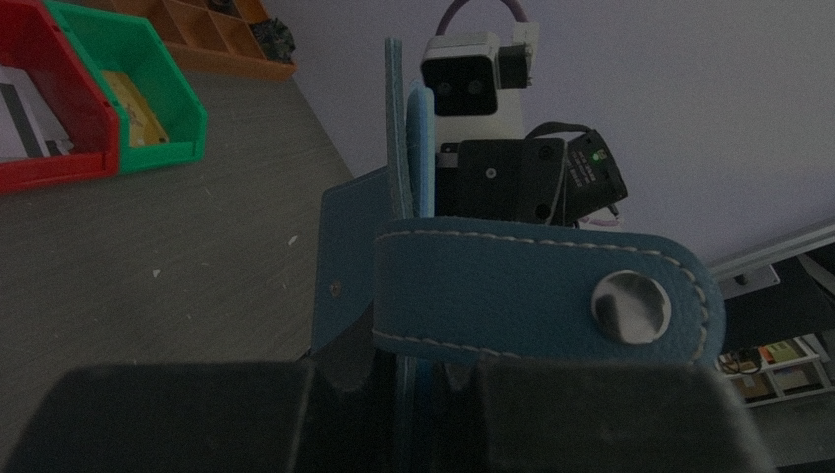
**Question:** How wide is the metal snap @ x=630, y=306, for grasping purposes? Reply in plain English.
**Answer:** The metal snap @ x=630, y=306 is roughly 0.010 metres across.

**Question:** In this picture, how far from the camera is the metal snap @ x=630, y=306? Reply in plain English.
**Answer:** The estimated depth of the metal snap @ x=630, y=306 from the camera is 0.060 metres.

